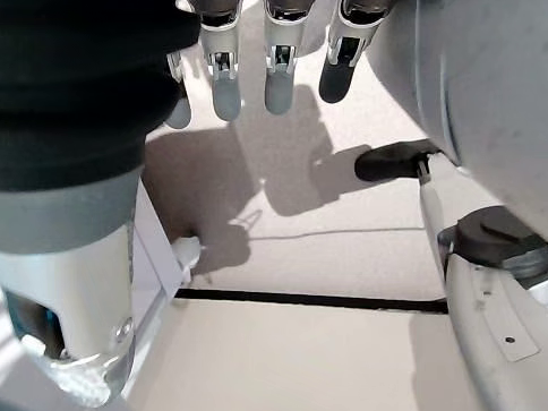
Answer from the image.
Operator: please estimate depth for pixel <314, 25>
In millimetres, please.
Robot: Around 617 mm.
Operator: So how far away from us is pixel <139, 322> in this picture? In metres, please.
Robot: About 0.687 m.
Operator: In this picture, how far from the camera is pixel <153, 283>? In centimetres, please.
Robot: It's 72.8 cm away.
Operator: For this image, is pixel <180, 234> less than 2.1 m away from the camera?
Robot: yep
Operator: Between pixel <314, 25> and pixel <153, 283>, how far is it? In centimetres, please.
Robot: I get 59.2 cm.
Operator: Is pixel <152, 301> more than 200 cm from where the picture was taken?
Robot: nope
